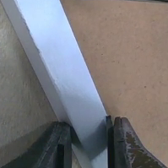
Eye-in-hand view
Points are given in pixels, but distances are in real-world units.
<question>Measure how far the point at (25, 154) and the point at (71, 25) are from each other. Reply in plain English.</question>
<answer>Measured point to point, the point at (25, 154) and the point at (71, 25) are 2.3 inches apart.</answer>
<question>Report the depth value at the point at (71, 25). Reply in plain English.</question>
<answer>The distance between the lens and the point at (71, 25) is 5.7 inches.</answer>
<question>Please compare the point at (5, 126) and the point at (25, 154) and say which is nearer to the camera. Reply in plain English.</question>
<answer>Comparing the point at (5, 126) and the point at (25, 154), the smaller distance from the camera belongs to the point at (25, 154).</answer>
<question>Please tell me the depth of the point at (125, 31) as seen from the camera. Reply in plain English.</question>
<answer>The photo places the point at (125, 31) at a depth of 6.1 inches.</answer>
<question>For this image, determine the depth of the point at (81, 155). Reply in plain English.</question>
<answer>The distance from the camera to the point at (81, 155) is 6.2 inches.</answer>
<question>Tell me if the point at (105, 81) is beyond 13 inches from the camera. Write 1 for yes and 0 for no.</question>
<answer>0</answer>
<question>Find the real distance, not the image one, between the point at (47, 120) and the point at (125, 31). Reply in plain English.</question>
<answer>The 3D distance between the point at (47, 120) and the point at (125, 31) comes to 2.0 inches.</answer>
